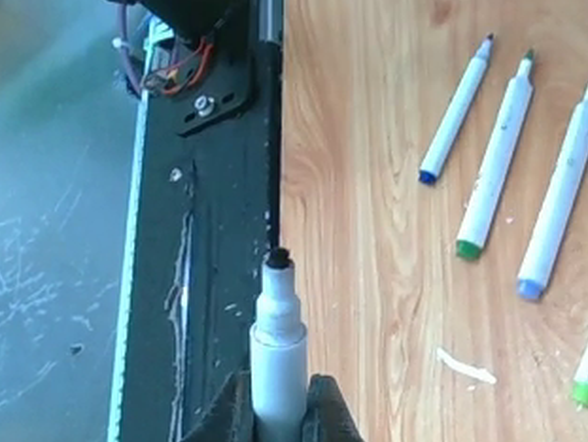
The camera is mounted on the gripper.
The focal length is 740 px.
- Give the 3D distance separating the surface at (127, 125) and the surface at (114, 206).
A: 0.010 metres B: 0.071 metres C: 0.020 metres D: 0.037 metres
- B
- depth from camera for the surface at (114, 206)
A: 2.186 metres B: 1.100 metres C: 0.279 metres D: 0.554 metres
- D
- The surface at (127, 125) or the surface at (449, 89): which one is farther away from the camera?
A: the surface at (127, 125) B: the surface at (449, 89)
- A
- Tell me how far into the scene the surface at (371, 220) sits, measured from the camera.
A: 0.401 metres B: 0.188 metres C: 0.855 metres D: 1.823 metres
- A
- what is distance between the surface at (422, 70) and the surface at (360, 223)
A: 0.163 metres B: 0.282 metres C: 0.094 metres D: 0.487 metres
- C
- Can you tell how far the surface at (360, 223) is from the camera?
A: 0.248 metres B: 0.405 metres C: 0.661 metres
- B
